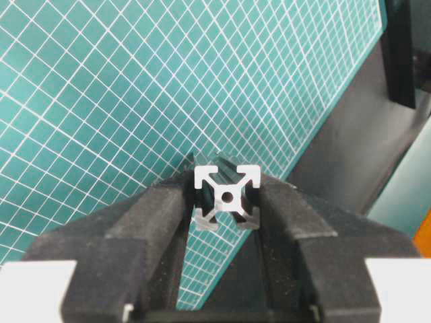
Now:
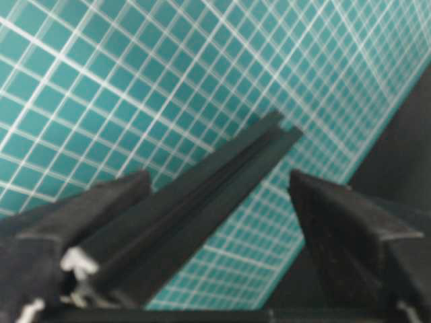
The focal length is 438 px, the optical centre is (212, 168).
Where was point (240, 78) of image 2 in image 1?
[172, 134]
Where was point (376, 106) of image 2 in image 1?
[283, 154]
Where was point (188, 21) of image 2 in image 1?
[132, 91]
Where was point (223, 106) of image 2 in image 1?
[158, 157]
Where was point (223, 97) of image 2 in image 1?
[158, 149]
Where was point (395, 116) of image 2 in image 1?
[299, 161]
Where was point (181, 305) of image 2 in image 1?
out of view
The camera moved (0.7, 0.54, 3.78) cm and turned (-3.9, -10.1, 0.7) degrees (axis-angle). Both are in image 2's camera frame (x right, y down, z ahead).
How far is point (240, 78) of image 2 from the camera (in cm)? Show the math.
Same point in image 1: (172, 134)
Lens distortion: small
Without the rotation = (172, 134) rotated by (3.9, 10.1, -0.7) degrees = (249, 104)
Disparity in y = 104 - 78 = 26 px
Pixels from centre = 104 - 168 = -64 px
Depth = (focal length * move down - pixels from centre * move ahead) / disparity = (438 * 0.54 - (-64) * 3.78) / 26 = (236.52 - (-241.92)) / 26 = 478.44 / 26 = 18.4 cm
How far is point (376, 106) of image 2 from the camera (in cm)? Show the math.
Same point in image 1: (283, 154)
Lens distortion: small
Without the rotation = (283, 154) rotated by (3.9, 10.1, -0.7) degrees = (366, 121)
Disparity in y = 121 - 106 = 15 px
Pixels from centre = 121 - 168 = -47 px
Depth = (focal length * move down - pixels from centre * move ahead) / disparity = (438 * 0.54 - (-47) * 3.78) / 15 = (236.52 - (-177.66)) / 15 = 414.18 / 15 = 27.6 cm
